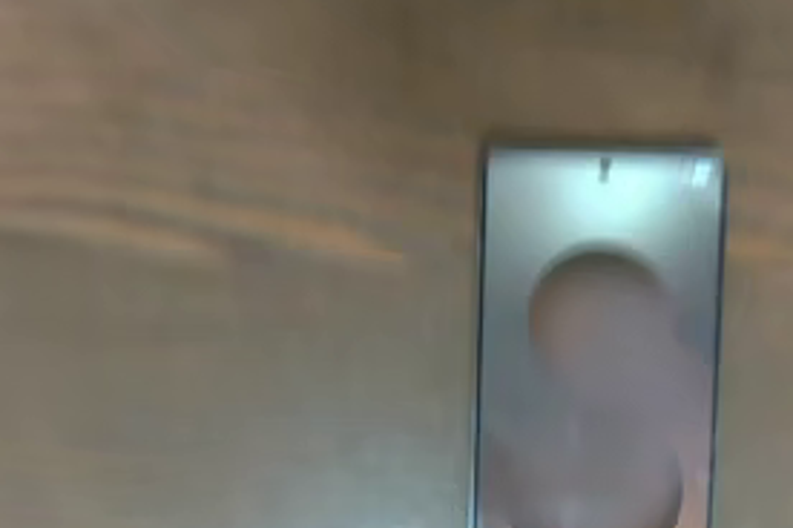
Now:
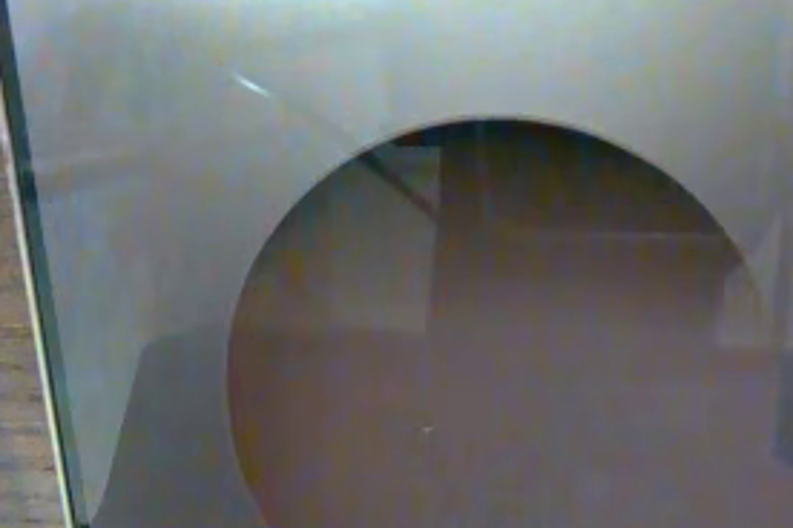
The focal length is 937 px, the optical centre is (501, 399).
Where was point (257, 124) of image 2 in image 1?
[531, 247]
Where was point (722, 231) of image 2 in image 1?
[647, 279]
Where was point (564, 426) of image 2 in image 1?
[605, 330]
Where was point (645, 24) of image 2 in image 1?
[627, 228]
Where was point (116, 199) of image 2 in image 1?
[492, 264]
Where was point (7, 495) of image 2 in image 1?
[436, 353]
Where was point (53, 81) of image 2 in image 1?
[481, 234]
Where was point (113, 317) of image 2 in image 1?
[487, 295]
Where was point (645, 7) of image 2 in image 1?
[628, 224]
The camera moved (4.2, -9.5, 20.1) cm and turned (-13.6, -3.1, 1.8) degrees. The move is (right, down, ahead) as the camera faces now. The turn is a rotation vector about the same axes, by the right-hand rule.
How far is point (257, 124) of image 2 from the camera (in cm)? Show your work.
In image 1: (531, 247)
Lens distortion: small
Without the rotation = (531, 247) rotated by (13.6, 3.1, -1.8) degrees = (577, 2)
Parallax in x = 577 - 257 = 320 px
Pixels from centre = 577 - 501 = 76 px
Depth = (focal length * move right - pixels from centre * move ahead) / parallax = (937 * 4.2 - 76 * 20.1) / 320 = (3935.4 - 1527.6) / 320 = 2407.8 / 320 = 7.5 cm
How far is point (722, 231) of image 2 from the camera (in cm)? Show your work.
In image 1: (647, 279)
Lens distortion: small
Without the rotation = (647, 279) rotated by (13.6, 3.1, -1.8) degrees = (703, 33)
Parallax in y = 33 - 231 = -198 px
Pixels from centre = 33 - 399 = -366 px
Depth = (focal length * move down - pixels from centre * move ahead) / parallax = (937 * (-9.5) - (-366) * 20.1) / (-198) = (-8901.5 - (-7356.6)) / (-198) = -1544.9 / (-198) = 7.8 cm
